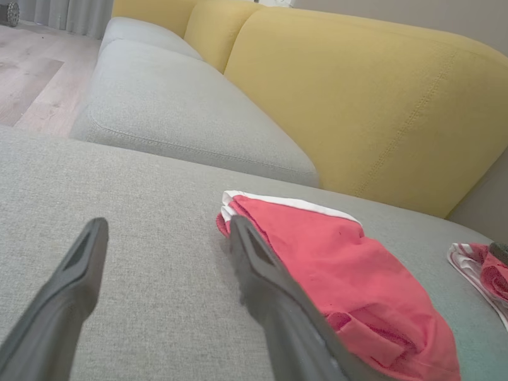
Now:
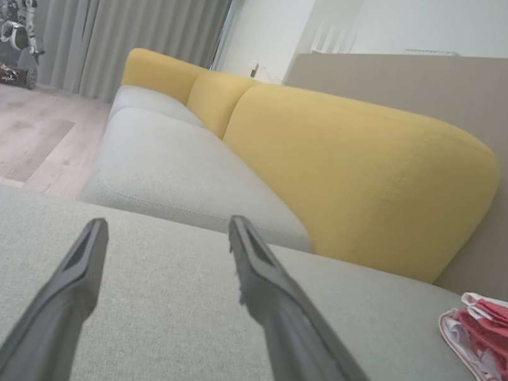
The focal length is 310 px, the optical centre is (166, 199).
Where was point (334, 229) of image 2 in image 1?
[344, 164]
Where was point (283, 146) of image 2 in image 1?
[291, 76]
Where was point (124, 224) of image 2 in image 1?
[115, 160]
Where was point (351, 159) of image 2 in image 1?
[368, 85]
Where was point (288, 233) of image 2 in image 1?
[295, 169]
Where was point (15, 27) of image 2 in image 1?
out of view
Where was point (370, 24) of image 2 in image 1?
out of view
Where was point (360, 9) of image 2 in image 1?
out of view
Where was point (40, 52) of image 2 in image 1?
out of view
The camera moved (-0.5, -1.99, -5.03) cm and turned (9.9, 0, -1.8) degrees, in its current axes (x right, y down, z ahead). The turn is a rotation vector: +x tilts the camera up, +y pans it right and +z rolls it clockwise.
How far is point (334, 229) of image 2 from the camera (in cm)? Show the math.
In image 1: (344, 164)
Lens distortion: small
With the camera's turn undone = (344, 164) rotated by (-9.9, 0, 1.8) degrees = (344, 223)
Parallax in x = 344 − 334 = 10 px
Pixels from centre = 344 − 166 = 178 px
Depth = (focal length × move right − pixels from centre × move ahead) ÷ parallax = (310 × (-0.5) − 178 × (-5.03)) ÷ 10 = (-155 − (-895.34)) ÷ 10 = 740.34 ÷ 10 = 74.0 cm
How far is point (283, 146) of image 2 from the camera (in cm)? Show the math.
In image 1: (291, 76)
Lens distortion: small
With the camera's turn undone = (291, 76) rotated by (-9.9, 0, 1.8) degrees = (288, 138)
Parallax in y = 138 − 146 = -8 px, too small to triangulate
Depth ≈ 106.7 cm
